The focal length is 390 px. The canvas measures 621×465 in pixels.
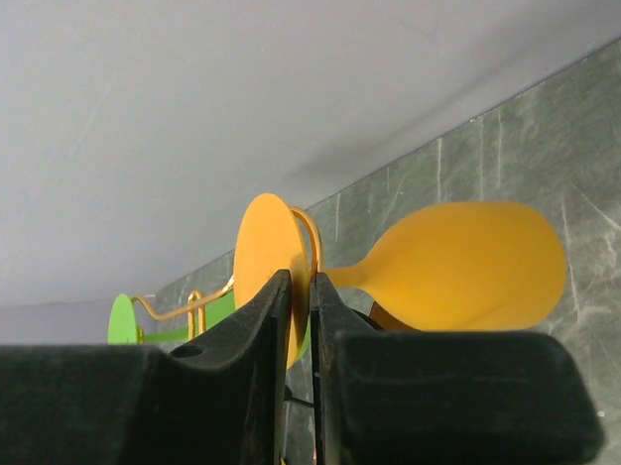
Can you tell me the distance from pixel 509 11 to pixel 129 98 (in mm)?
270

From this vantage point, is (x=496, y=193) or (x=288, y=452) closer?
(x=496, y=193)

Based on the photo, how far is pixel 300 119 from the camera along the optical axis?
0.343 m

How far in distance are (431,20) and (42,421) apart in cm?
29.1

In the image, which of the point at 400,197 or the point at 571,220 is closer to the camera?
the point at 571,220

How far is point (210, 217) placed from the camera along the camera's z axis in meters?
0.533

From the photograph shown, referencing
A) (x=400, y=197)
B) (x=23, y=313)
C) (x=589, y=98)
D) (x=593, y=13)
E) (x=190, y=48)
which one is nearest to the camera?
(x=190, y=48)

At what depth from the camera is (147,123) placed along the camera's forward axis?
31.1 cm

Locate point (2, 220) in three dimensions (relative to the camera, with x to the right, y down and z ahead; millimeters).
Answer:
(-337, -13, 428)

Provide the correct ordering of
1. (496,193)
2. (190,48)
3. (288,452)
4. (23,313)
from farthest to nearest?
1. (23,313)
2. (288,452)
3. (496,193)
4. (190,48)

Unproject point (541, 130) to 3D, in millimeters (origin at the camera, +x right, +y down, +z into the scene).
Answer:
(200, -88, 331)

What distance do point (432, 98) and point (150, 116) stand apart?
0.237 meters

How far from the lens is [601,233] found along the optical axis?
0.294m

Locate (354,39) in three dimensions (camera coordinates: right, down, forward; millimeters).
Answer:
(30, -130, 260)

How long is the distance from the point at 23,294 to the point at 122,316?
57.3 cm

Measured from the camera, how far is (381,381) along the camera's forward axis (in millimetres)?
34

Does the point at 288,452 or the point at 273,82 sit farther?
the point at 288,452

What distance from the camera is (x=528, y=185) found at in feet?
1.101

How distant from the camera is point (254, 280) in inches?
7.13

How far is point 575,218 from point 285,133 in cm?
25.6

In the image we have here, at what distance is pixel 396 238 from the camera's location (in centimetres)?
21.1

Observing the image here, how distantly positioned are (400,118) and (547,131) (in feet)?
0.413

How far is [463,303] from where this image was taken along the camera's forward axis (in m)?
0.204
